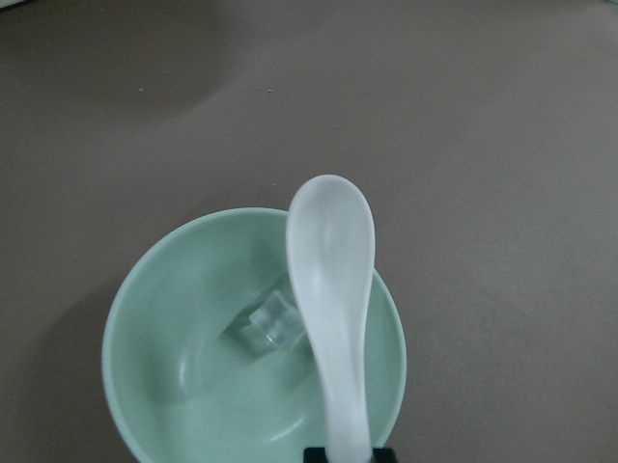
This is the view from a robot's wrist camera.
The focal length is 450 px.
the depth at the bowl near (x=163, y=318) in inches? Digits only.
9.0

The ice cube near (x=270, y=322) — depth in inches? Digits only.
9.8

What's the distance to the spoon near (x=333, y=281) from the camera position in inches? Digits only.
6.7

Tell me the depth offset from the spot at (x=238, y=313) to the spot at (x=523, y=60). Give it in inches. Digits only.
7.7

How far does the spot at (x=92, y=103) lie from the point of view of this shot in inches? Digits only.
11.7

